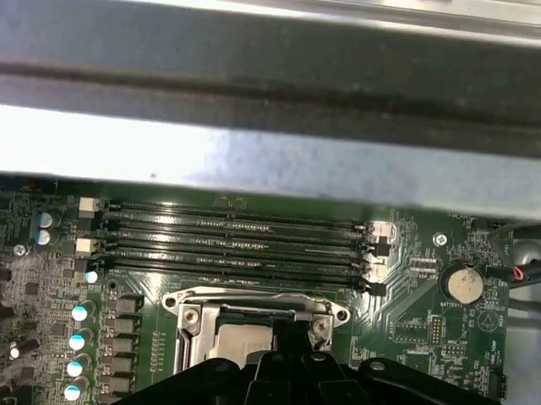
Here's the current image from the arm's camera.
The cpu at (241, 342) is at a depth of 0.175 m.
Out of the case wall at (270, 161) and the spot at pixel (139, 223), the one further from the camera is the spot at pixel (139, 223).
Depth comparison of the spot at pixel (307, 369) and the cover at (190, 316): the farther is the cover at (190, 316).
In the real scene, the cover at (190, 316) and the case wall at (270, 161) are separated by 0.161 m, point to point.
